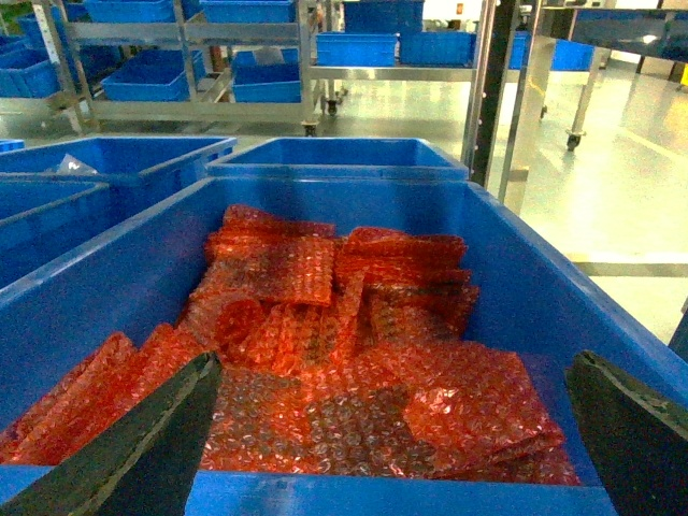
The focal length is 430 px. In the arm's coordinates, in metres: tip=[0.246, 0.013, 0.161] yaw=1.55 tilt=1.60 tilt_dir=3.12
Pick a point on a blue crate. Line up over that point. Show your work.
Blue crate: pixel (517, 269)
Where the gripper would land: (380, 497)
Gap right in the image ~ 0.123 m
Gap up in the image ~ 0.232 m
Image right, in the arm's axes = (cos(yaw), sin(yaw)) = (cos(1.55), sin(1.55)) = (0.021, 1.000)
Image up, in the arm's axes = (-sin(yaw), cos(yaw)) = (-1.000, 0.021)
Move = gap right * image right + gap up * image up = 0.123 * (0.021, 1.000) + 0.232 * (-1.000, 0.021) = (-0.229, 0.128) m
Target = tip + move = (0.246, 0.013) + (-0.229, 0.128) = (0.017, 0.141) m
Distance to move = sqrt((-0.229)**2 + 0.128**2) = 0.262 m
Lined up before moving (within 0.02 m)? 0.262 >= 0.02, so no
